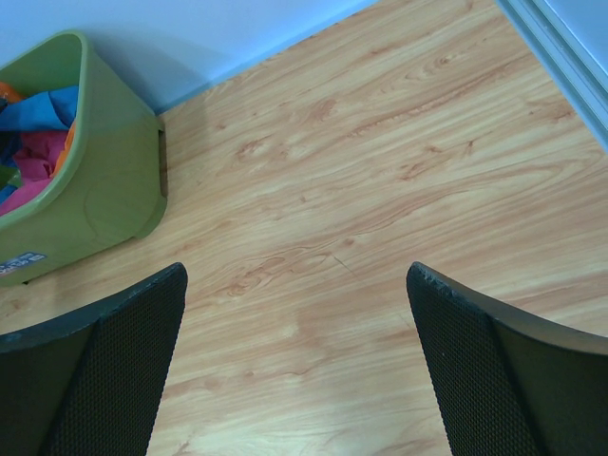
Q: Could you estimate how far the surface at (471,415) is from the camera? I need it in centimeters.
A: 9.7 cm
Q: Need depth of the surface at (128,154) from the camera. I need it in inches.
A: 18.6 in
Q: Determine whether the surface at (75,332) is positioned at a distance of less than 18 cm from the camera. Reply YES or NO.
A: YES
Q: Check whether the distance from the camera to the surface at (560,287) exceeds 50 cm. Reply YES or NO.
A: NO
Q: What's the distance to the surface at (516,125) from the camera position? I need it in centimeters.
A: 38.7 cm
